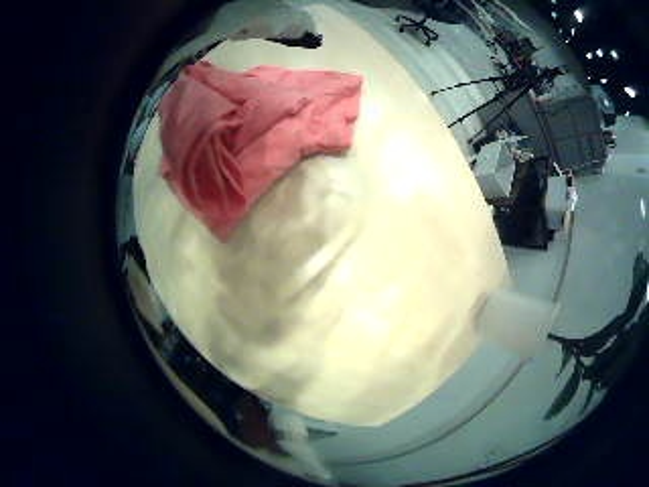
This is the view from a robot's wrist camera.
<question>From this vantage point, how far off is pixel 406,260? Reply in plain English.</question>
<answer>Measured from the camera, pixel 406,260 is 26 centimeters away.</answer>
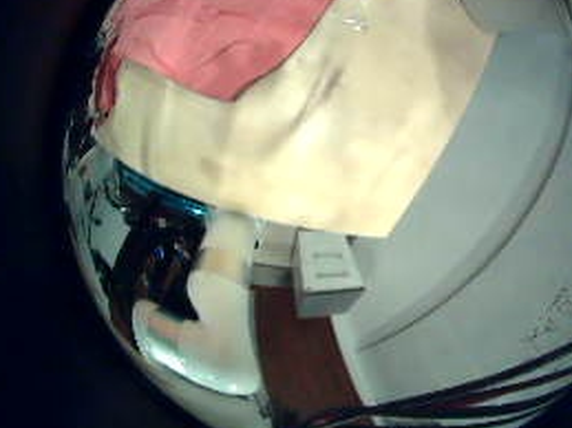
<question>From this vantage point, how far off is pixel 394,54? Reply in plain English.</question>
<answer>Measured from the camera, pixel 394,54 is 12 centimeters away.</answer>
